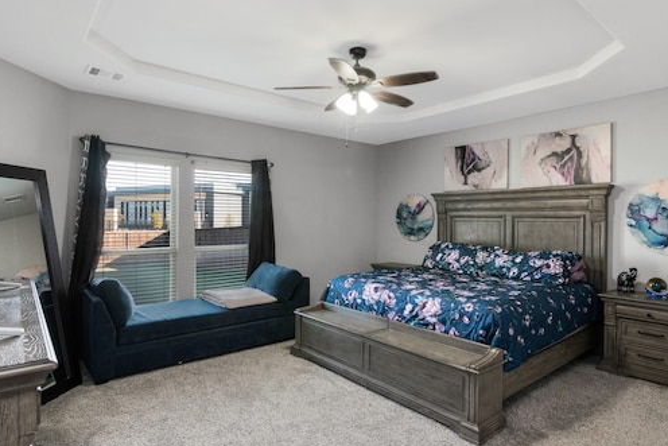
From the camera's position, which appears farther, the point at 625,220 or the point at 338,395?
the point at 625,220

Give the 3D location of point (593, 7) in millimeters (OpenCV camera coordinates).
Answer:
(1450, -1206, 2297)

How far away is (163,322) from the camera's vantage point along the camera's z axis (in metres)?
3.57

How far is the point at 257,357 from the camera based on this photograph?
3.87 meters

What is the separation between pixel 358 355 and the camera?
3293 millimetres

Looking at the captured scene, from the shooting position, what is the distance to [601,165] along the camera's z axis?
404 centimetres

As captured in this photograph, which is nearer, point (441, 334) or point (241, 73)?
point (441, 334)

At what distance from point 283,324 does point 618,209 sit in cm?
348

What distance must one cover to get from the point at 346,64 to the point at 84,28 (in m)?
1.67

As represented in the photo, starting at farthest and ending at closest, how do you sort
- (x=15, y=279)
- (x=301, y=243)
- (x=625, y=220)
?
(x=301, y=243) > (x=625, y=220) > (x=15, y=279)

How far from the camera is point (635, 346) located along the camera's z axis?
3378mm

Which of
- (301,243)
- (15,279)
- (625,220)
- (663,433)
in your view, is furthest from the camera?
(301,243)

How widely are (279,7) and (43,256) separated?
2650 mm

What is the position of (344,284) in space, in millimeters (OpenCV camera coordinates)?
(97, 596, 3978)

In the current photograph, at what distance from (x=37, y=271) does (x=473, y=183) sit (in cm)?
454

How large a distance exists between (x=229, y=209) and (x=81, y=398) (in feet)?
8.08

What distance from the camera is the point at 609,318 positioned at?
354 cm

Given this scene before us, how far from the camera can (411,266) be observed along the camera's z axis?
5722 mm

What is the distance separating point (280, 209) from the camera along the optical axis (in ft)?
17.3

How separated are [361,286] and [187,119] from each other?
8.60 ft

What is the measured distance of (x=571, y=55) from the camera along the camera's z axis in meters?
3.19

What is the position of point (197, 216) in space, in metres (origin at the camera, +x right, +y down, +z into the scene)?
(-1.53, -0.08, 4.63)

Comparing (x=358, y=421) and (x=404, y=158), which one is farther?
(x=404, y=158)
